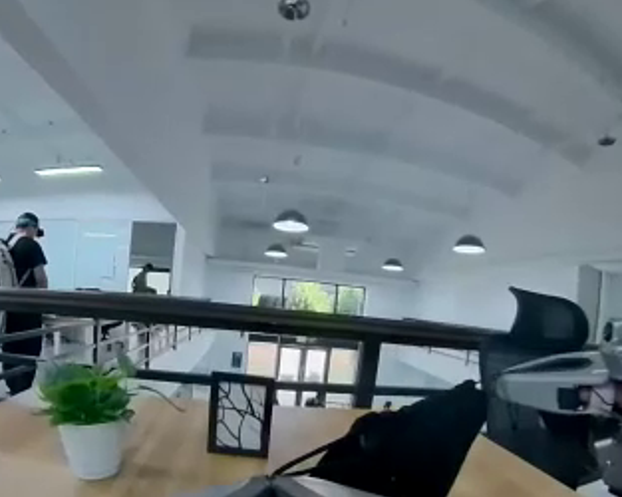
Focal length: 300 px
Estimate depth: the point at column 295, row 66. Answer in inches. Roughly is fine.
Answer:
132 in
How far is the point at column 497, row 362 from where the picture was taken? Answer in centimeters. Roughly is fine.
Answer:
71 cm
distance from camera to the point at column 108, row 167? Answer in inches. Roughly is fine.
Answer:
162 in
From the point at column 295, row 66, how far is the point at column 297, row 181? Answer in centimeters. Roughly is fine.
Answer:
216 cm
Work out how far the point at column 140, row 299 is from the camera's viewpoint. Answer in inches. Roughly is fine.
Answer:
31 in
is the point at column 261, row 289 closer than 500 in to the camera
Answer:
yes
